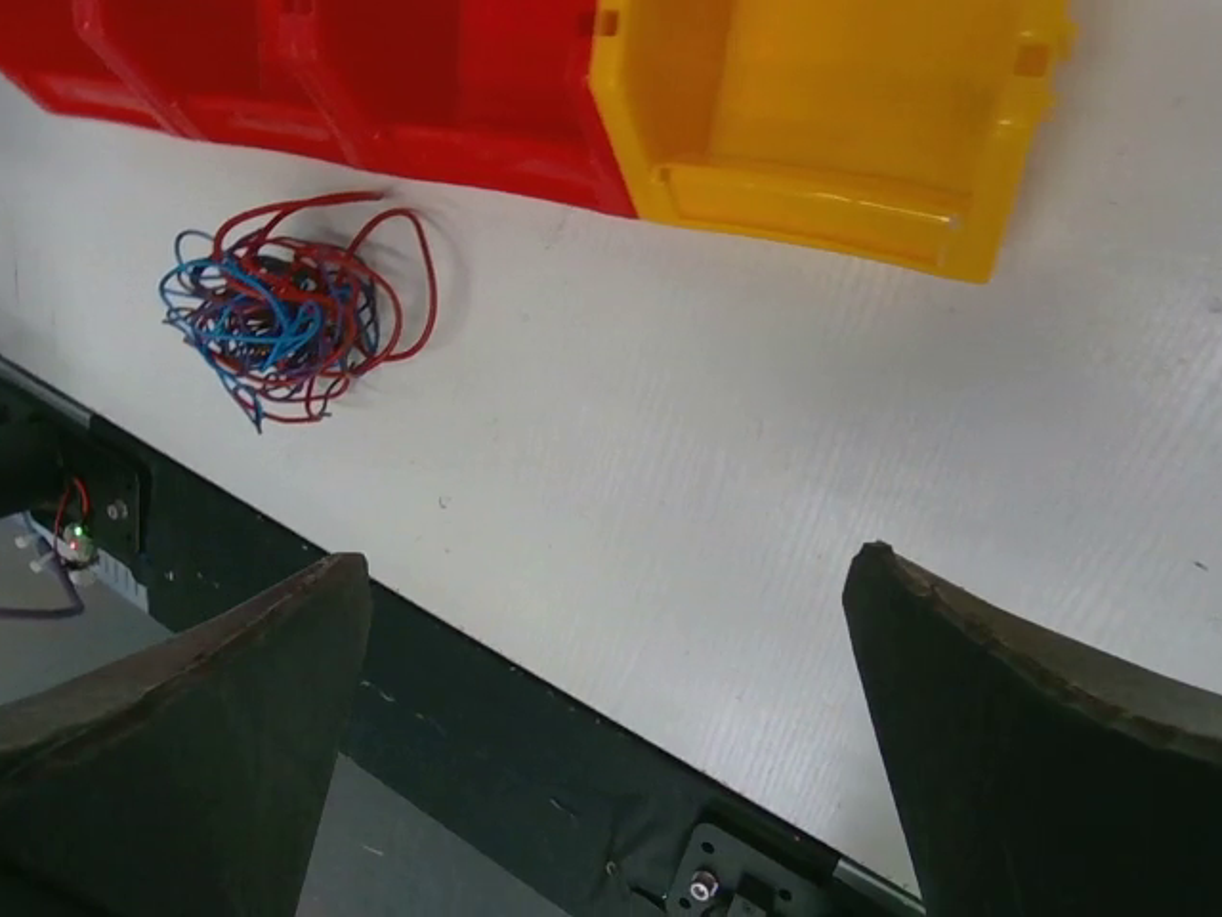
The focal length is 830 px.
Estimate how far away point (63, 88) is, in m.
0.413
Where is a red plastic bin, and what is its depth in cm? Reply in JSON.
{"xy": [430, 90], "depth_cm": 33.8}
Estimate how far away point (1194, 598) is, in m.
0.272
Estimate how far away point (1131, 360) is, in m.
0.263
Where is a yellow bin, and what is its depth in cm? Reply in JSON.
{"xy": [823, 123], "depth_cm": 28.6}
